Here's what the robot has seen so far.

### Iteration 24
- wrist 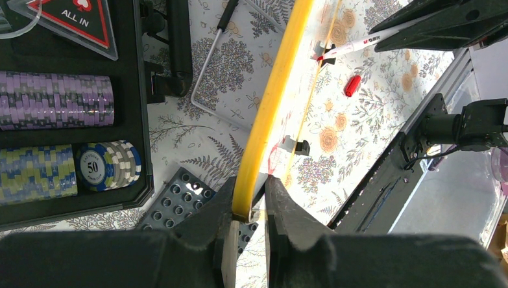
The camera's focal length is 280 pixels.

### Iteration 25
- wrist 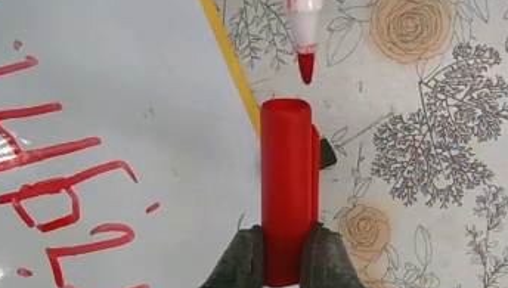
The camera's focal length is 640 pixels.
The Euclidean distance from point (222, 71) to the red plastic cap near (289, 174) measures 16 centimeters.
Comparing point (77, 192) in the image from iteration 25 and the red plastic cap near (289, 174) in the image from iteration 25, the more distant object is point (77, 192) in the image from iteration 25.
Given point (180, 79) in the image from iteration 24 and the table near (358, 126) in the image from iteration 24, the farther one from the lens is the table near (358, 126) in the image from iteration 24.
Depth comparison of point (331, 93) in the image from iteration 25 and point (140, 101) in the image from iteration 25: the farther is point (331, 93) in the image from iteration 25.
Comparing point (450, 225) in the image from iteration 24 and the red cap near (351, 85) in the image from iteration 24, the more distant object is point (450, 225) in the image from iteration 24.
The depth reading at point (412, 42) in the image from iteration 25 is 31 centimeters.
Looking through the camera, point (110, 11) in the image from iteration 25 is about 27 centimeters away.
